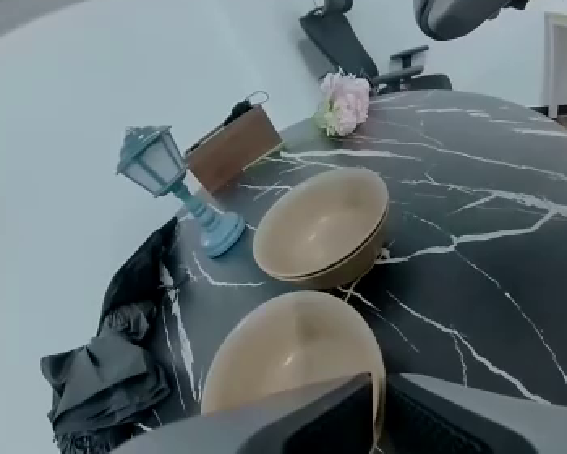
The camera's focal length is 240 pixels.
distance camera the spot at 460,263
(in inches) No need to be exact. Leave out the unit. 6
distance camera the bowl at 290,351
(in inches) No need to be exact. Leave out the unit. 6
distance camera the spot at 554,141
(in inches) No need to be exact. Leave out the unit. 6
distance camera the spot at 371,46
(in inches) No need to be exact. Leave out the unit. 51
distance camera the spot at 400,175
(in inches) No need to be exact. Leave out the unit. 10
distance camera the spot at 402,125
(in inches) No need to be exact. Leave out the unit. 13
